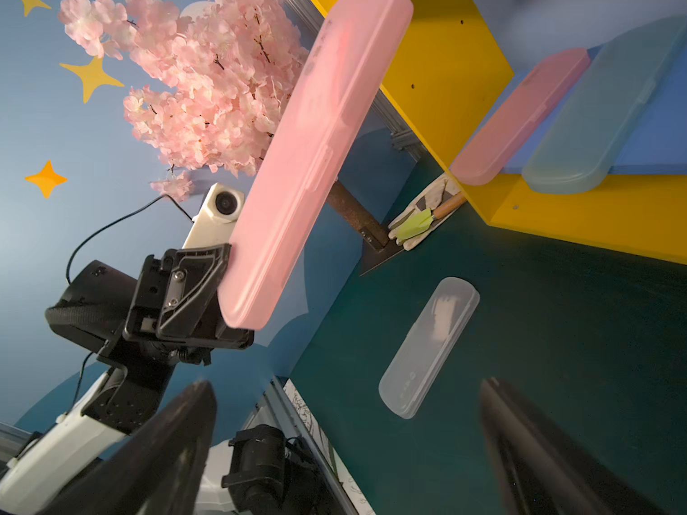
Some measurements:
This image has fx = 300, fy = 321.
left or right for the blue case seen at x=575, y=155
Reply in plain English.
For the blue case seen at x=575, y=155, it's right.

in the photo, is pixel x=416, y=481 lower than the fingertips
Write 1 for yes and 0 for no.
1.

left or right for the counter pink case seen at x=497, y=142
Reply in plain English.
For the counter pink case seen at x=497, y=142, it's right.

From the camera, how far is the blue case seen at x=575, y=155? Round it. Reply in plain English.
Roughly 30 cm.

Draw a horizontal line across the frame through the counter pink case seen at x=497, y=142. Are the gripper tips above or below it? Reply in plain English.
In the frame, the gripper tips are below the counter pink case seen at x=497, y=142.

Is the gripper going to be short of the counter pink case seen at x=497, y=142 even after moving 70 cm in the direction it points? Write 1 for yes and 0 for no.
0

